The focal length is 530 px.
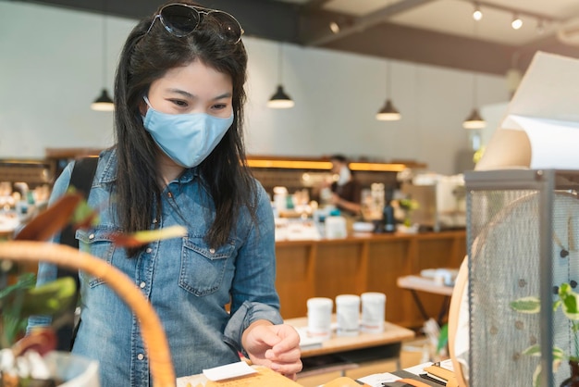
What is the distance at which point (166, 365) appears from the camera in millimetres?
500

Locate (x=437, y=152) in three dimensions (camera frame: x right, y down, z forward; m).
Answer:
(2.96, -0.82, 10.54)

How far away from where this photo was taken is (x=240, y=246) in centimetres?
134

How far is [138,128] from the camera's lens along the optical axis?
127 cm

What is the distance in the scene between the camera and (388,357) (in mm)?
2879

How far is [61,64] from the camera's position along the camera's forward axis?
23.6 ft

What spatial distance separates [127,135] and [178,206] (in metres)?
0.21

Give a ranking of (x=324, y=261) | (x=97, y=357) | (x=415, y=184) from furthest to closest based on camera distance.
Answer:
(x=415, y=184), (x=324, y=261), (x=97, y=357)

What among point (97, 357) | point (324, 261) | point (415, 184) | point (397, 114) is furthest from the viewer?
point (397, 114)

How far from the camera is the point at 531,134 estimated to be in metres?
0.78

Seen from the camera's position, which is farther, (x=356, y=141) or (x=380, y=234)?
(x=356, y=141)

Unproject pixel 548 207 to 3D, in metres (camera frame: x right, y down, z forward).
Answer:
(0.33, 0.02, 0.68)

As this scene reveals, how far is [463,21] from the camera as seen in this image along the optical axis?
917 cm

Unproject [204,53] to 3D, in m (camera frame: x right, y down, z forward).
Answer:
(-0.19, -0.31, 1.17)

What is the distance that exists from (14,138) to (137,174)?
6.59 metres

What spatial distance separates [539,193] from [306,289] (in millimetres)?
4753

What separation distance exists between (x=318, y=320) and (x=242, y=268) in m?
1.51

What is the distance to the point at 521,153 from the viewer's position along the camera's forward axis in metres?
0.87

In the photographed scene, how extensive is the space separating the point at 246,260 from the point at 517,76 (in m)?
9.85

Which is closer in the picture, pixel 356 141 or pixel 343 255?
pixel 343 255

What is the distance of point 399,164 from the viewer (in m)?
9.91

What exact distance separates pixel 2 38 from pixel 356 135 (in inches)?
224

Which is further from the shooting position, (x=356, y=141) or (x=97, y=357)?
(x=356, y=141)
